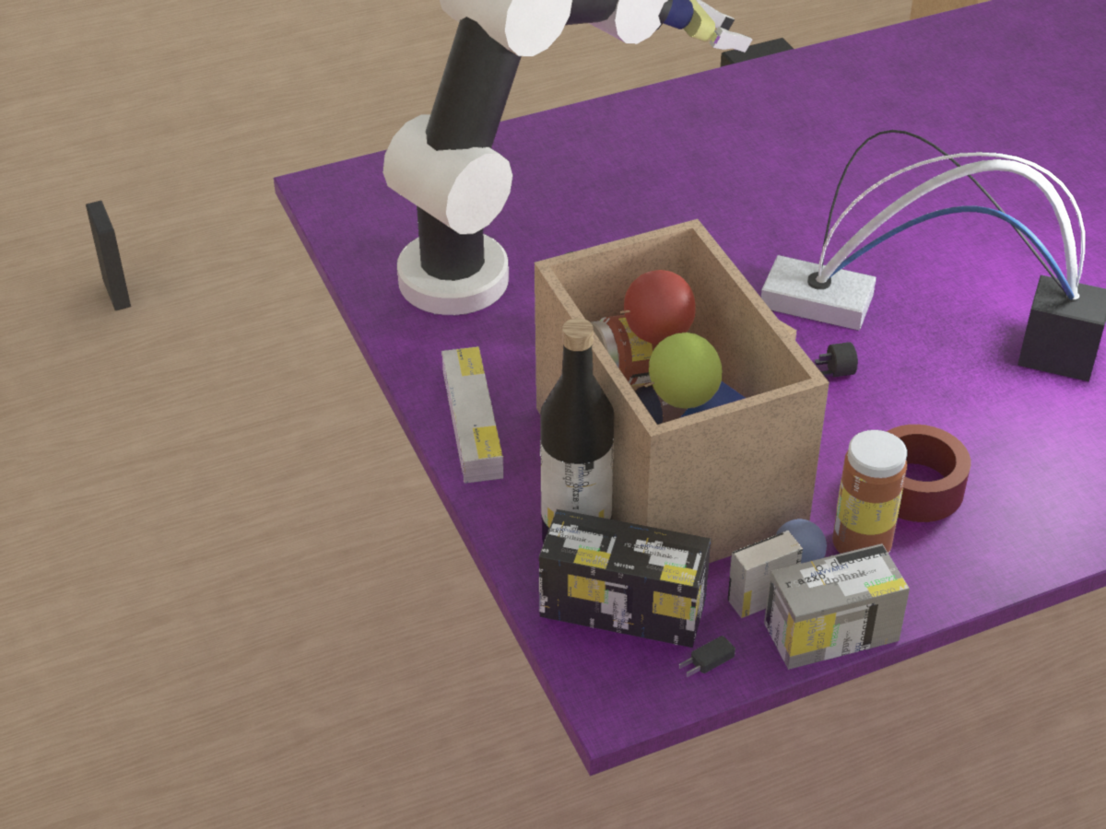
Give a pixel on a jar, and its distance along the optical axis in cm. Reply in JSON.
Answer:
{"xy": [869, 492], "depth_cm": 182.3}

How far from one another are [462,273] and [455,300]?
0.038 meters

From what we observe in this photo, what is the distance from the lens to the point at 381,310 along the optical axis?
221.7 cm

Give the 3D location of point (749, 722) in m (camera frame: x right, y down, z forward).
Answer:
(0.323, 0.506, 2.885)

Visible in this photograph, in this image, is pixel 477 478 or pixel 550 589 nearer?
pixel 550 589

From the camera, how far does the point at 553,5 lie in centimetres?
203.3

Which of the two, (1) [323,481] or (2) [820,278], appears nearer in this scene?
(2) [820,278]

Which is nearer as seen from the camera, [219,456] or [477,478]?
[477,478]

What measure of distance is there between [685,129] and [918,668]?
1044mm

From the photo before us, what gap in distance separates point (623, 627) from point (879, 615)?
0.262 meters

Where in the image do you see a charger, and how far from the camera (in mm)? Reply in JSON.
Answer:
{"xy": [710, 656], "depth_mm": 1792}

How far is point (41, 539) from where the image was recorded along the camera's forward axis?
3.190 metres

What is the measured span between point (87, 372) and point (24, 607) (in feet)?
2.015

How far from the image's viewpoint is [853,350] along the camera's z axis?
2101 millimetres

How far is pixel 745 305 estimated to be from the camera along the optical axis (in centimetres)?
190.0

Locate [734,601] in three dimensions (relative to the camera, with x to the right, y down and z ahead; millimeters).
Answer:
(191, 197, 1851)

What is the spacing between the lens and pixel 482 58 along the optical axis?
2.043 m

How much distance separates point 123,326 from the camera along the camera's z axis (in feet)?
11.883

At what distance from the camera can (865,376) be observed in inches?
83.59
